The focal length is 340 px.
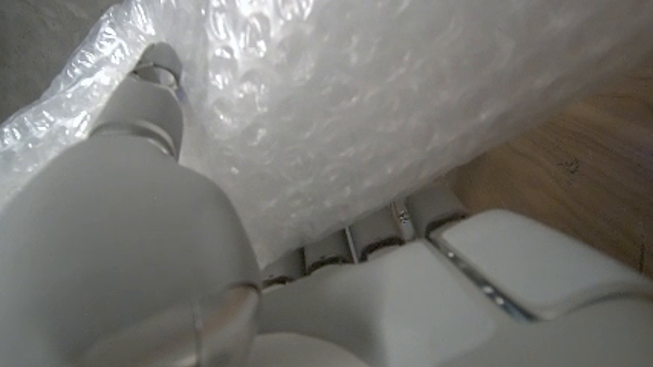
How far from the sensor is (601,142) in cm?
31.8

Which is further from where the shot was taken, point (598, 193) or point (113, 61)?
point (598, 193)

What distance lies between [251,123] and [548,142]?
38.2 cm

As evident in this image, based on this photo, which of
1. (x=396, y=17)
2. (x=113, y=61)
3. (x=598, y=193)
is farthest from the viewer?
(x=598, y=193)

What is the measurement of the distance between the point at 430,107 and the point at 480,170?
447 mm

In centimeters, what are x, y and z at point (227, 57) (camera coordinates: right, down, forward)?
(-3.0, -3.5, 9.9)

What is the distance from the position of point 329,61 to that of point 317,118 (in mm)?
15

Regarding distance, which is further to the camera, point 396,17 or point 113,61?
point 113,61

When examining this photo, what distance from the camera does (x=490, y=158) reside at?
0.501 metres

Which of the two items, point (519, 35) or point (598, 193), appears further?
point (598, 193)

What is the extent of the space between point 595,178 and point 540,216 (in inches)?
2.10

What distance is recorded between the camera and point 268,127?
10.4 centimetres

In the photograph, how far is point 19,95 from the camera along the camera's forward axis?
39.01 inches

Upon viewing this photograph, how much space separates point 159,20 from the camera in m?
0.106

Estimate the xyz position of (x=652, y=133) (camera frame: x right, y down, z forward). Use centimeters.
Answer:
(23.1, -3.3, 27.8)

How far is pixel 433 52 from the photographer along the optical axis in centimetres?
9.5

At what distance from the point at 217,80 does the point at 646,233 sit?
28.0 cm

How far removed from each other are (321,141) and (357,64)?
23mm

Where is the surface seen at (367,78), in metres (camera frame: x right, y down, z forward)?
(0.011, -0.027, 0.097)

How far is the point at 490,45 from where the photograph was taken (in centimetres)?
9.4

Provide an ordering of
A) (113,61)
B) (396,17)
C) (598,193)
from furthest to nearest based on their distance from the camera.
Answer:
(598,193), (113,61), (396,17)

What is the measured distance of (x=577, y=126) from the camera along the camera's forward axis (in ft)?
1.172

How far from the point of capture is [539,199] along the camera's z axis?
357 mm
